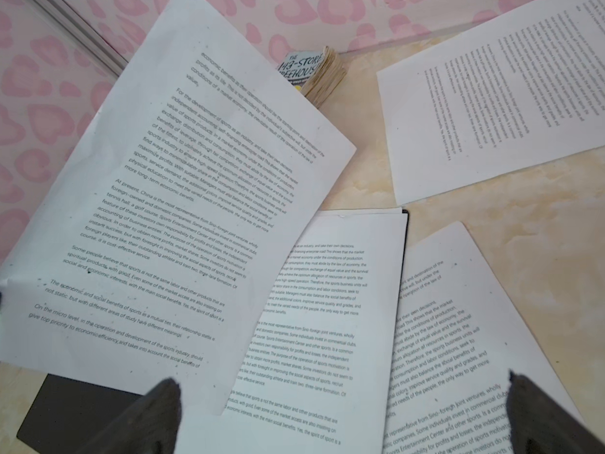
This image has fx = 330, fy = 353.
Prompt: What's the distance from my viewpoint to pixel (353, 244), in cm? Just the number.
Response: 34.2

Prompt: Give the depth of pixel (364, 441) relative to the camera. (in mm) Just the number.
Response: 260

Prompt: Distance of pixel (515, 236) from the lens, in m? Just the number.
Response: 0.263

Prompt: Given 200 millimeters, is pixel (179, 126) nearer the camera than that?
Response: no

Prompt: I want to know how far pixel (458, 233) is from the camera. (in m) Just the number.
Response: 0.289

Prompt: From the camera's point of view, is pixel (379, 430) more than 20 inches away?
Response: no

